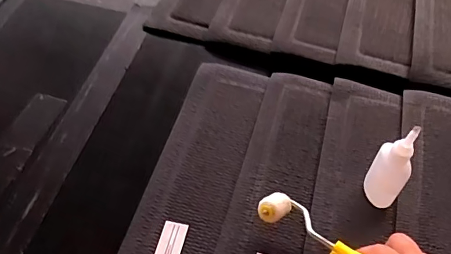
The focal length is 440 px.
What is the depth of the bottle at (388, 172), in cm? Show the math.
Endpoints: (419, 126), (375, 207)
Real size ≈ 9.5 cm
Size in the image = √((419 - 375)² + (207 - 126)²) = 92 px
Depth = focal length · real size / size in the image = 440 · 9.5 / 92 = 45.4 cm
